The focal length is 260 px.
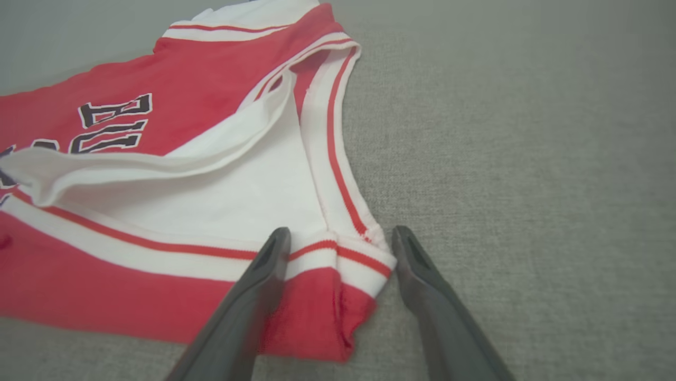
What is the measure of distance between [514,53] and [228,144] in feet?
0.560

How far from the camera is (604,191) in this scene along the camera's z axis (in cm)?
9.2

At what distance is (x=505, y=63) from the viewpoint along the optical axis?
0.148 meters

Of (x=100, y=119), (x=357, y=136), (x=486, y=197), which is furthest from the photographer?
(x=100, y=119)

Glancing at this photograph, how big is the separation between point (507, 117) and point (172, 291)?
0.159 metres

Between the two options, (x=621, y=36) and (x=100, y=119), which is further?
(x=100, y=119)

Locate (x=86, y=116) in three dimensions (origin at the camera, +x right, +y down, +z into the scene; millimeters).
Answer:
(-189, -56, 191)

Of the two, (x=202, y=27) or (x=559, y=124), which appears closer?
(x=559, y=124)

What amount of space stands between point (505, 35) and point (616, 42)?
63 mm

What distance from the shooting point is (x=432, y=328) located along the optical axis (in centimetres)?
6.6

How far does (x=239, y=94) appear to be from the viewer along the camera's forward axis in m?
0.160

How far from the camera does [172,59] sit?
0.696 feet

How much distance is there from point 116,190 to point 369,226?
4.21 inches

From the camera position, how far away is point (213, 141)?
0.122 meters

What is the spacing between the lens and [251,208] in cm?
10.8

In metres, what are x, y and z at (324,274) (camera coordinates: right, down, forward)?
(-0.004, 0.027, 0.086)

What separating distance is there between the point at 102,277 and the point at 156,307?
0.097ft

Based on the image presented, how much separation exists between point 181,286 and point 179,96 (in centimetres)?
14.0

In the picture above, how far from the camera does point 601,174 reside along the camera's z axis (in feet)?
0.317

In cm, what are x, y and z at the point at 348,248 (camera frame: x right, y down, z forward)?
(0.4, 2.0, 9.1)

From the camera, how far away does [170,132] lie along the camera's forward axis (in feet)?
0.507

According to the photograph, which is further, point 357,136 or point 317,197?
point 357,136

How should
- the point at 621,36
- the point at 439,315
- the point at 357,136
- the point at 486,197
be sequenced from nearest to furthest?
the point at 439,315
the point at 486,197
the point at 357,136
the point at 621,36
